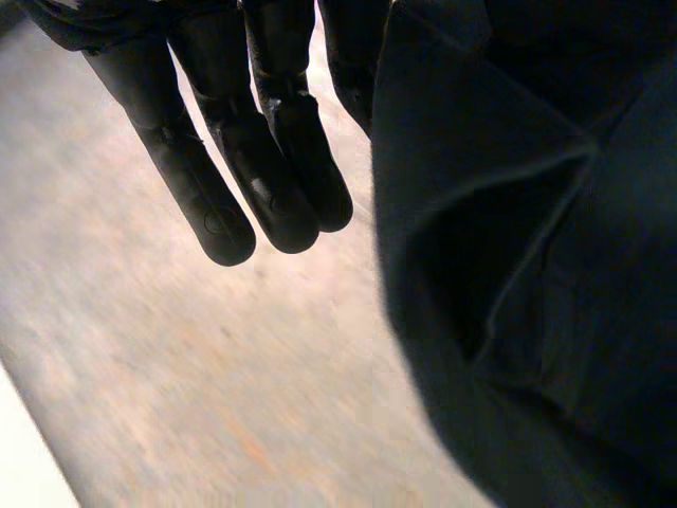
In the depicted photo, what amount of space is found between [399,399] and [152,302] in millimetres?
397

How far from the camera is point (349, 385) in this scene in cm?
55.0

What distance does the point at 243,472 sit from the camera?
53.3 cm

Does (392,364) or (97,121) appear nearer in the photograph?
(392,364)

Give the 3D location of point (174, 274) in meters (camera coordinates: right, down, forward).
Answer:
(-0.260, 0.027, 0.650)

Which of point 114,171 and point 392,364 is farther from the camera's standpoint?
point 114,171

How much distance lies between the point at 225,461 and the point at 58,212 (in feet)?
1.72

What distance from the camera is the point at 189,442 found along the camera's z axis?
55.7 cm

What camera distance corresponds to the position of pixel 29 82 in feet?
2.83

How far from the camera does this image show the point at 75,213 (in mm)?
720

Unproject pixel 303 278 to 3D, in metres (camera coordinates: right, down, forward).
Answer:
(-0.054, 0.031, 0.612)

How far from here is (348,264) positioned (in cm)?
61.3

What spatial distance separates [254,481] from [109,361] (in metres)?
0.28

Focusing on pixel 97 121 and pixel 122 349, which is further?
pixel 97 121

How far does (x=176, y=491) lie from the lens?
53.8 cm

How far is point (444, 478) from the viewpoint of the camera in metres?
0.49

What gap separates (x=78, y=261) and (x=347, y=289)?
1.490ft

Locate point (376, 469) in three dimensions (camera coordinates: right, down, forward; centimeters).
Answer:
(4.5, 26.1, 50.8)

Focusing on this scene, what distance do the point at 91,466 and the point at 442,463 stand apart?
1.549 ft

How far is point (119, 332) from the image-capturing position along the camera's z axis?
63.0 cm

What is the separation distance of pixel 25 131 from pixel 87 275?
1.208ft

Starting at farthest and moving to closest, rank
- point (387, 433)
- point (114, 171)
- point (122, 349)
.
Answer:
1. point (114, 171)
2. point (122, 349)
3. point (387, 433)

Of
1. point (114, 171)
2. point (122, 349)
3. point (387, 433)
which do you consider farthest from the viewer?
point (114, 171)
